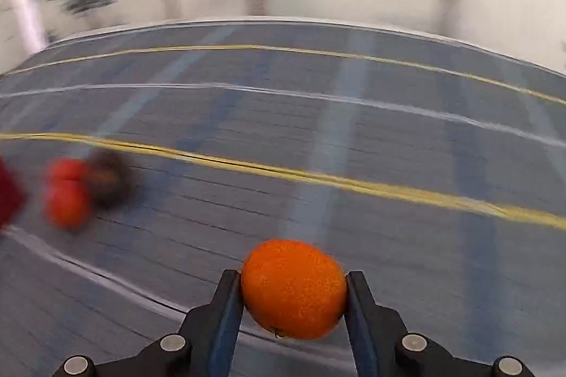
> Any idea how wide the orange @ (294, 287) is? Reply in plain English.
For the orange @ (294, 287), the width is 3.4 centimeters.
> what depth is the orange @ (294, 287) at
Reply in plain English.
The orange @ (294, 287) sits 9.6 centimeters from the camera.
